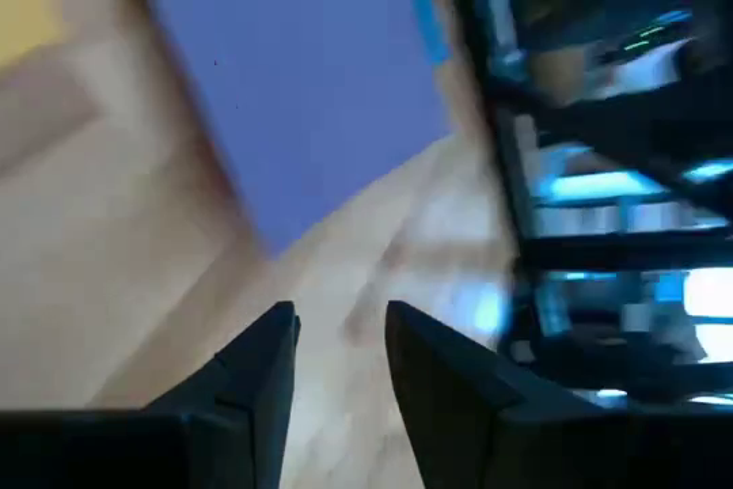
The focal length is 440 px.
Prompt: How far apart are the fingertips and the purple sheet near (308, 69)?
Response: 150 millimeters

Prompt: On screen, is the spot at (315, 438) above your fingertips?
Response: no

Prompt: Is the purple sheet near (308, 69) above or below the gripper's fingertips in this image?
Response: above

